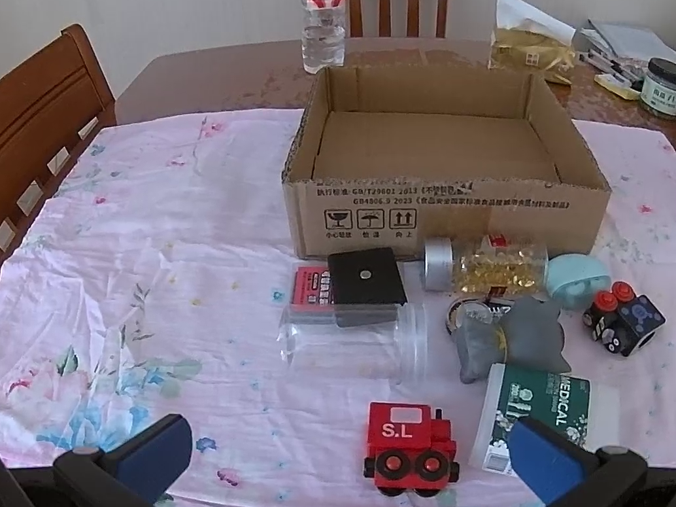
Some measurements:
Q: Is the red toy train less than 3.4 centimetres in width?
A: No
Q: With respect to the picture, does the red toy train head down or up to reach the cardboard box at pixel (402, 155)?
A: Up
Q: From the camera's point of view, does the red toy train need to move closer or farther to get to the cardboard box at pixel (402, 155)?
A: Farther
